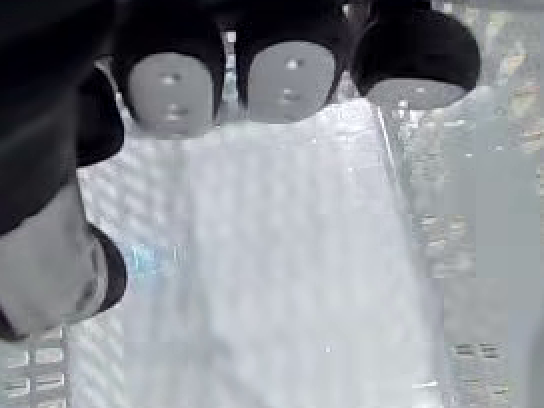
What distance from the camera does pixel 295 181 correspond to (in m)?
0.390

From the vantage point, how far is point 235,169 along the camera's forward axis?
388mm

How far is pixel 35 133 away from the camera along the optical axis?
0.064 m

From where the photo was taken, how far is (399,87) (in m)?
0.094

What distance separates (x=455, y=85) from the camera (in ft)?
0.313

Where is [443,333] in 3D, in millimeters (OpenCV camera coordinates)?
(89, 68, 352)

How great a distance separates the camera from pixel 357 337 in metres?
0.359

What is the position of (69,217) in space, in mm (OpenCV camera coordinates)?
(-29, 2, 84)

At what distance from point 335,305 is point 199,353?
0.083 metres

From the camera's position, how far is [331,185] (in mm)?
387

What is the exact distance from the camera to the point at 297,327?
0.360 m

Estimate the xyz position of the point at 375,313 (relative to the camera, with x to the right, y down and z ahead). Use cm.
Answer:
(5.6, 6.0, 36.2)

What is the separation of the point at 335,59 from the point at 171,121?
0.027 meters

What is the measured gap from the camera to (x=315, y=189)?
0.387 m
